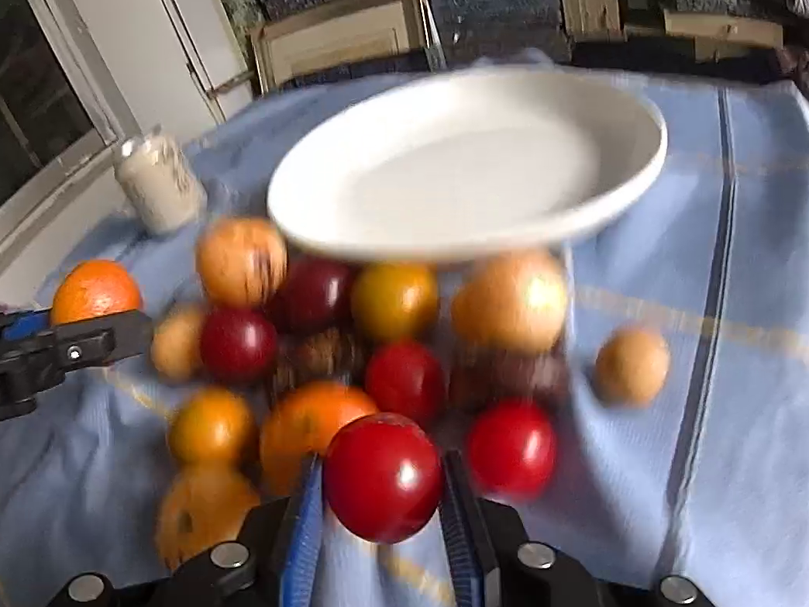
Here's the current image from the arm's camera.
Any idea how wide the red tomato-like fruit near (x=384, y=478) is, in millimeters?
29 millimeters
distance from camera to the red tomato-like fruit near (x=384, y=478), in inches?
4 inches
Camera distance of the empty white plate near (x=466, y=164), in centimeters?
31 centimeters
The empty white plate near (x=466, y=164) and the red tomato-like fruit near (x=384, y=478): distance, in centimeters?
26 centimeters
